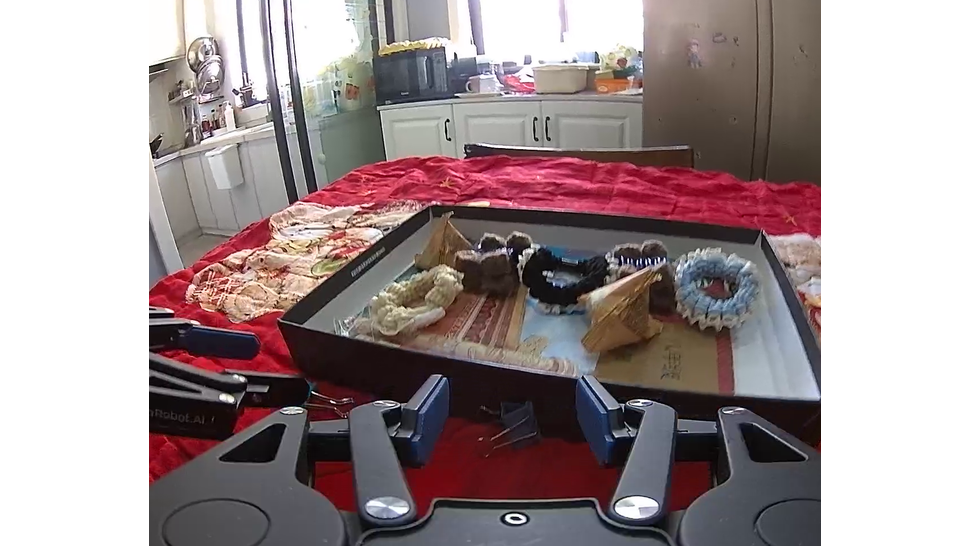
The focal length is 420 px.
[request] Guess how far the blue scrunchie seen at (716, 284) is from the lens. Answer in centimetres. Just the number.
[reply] 28.0
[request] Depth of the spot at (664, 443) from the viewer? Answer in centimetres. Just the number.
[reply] 7.2
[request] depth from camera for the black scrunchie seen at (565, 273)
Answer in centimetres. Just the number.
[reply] 30.8
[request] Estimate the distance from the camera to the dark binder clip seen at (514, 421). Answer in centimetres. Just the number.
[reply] 19.6
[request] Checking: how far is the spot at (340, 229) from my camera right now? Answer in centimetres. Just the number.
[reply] 50.9
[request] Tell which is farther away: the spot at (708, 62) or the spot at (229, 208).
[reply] spot at (229, 208)
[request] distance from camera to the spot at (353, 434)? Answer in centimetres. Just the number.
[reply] 7.9
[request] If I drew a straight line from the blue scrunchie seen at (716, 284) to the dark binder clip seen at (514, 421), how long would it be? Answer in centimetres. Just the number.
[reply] 18.8
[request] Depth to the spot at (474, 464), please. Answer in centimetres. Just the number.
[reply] 19.1
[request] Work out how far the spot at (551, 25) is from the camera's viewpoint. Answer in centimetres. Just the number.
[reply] 198.9
